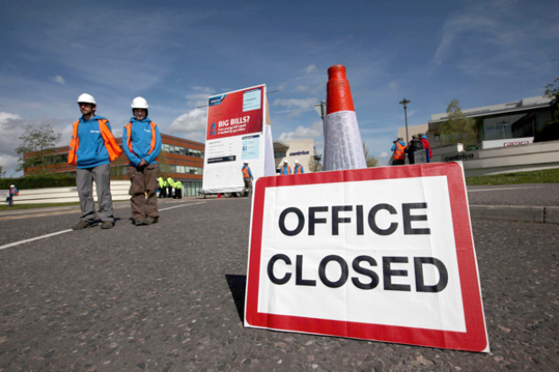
<question>Determine the physical width of the white sign board at (x=368, y=257). Answer in metres.</question>
<answer>0.82</answer>
<question>Camera-to-white sign board at (x=368, y=257) range, in metres?</question>
<answer>1.34</answer>
